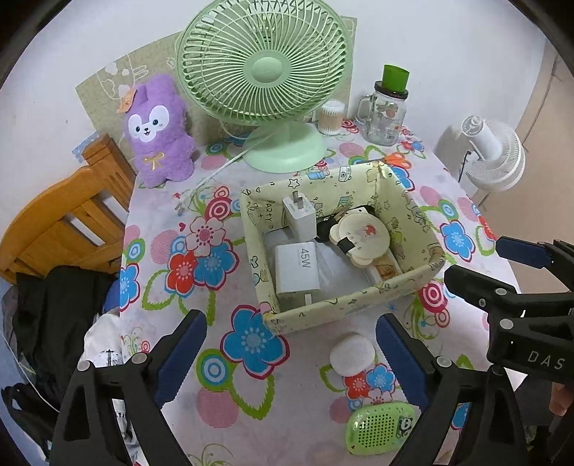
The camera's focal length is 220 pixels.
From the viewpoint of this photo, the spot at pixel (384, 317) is 98 millimeters away.
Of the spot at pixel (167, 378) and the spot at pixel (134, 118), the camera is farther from the spot at pixel (134, 118).
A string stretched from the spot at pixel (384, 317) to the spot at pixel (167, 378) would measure 103 millimeters.
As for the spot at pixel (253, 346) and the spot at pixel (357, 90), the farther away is the spot at pixel (357, 90).
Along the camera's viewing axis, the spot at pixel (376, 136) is 430 millimeters out.
